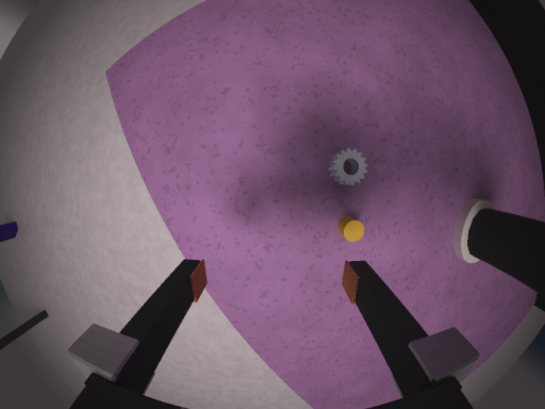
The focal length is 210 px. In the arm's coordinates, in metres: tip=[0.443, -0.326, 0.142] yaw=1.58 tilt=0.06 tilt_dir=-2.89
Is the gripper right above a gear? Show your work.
Gear: pixel (354, 166)
Spot straight below the gripper: (276, 232)
Offset right in the image ≈ 0.077 m
Offset up in the image ≈ 0.068 m
Image right, in the arm's axes = (cos(yaw), sin(yaw)) = (cos(1.58), sin(1.58)) = (-0.009, 1.000)
Image up, in the arm's axes = (-sin(yaw), cos(yaw)) = (-1.000, -0.009)
Move = offset right · image right + offset up · image up = 0.077 · (-0.009, 1.000) + 0.068 · (-1.000, -0.009) = (-0.069, 0.076) m
Goal = tip + move = (0.443, -0.326) + (-0.069, 0.076) = (0.374, -0.250) m
Length of the move = √((-0.069)² + 0.076²) = 0.103 m
Lined up (within 0.02 m)? 0.103 ≥ 0.02, so no
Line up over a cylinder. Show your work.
Cylinder: pixel (350, 228)
Spot straight below the gripper: (276, 232)
Offset right in the image ≈ 0.070 m
Offset up in the image ≈ 0.010 m
Image right, in the arm's axes = (cos(yaw), sin(yaw)) = (cos(1.58), sin(1.58)) = (-0.009, 1.000)
Image up, in the arm's axes = (-sin(yaw), cos(yaw)) = (-1.000, -0.009)
Move = offset right · image right + offset up · image up = 0.070 · (-0.009, 1.000) + 0.010 · (-1.000, -0.009) = (-0.011, 0.070) m
Goal = tip + move = (0.443, -0.326) + (-0.011, 0.070) = (0.432, -0.256) m
Length of the move = √((-0.011)² + 0.070²) = 0.071 m
Lined up already (within 0.02 m)? 0.071 ≥ 0.02, so no
